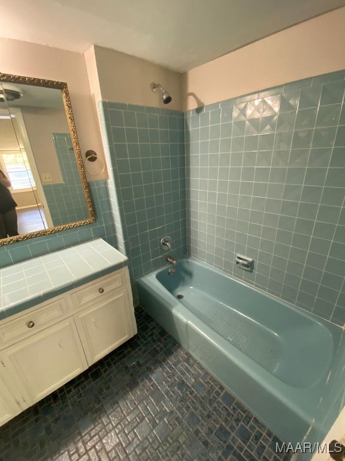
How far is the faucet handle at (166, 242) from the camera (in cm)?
196.2
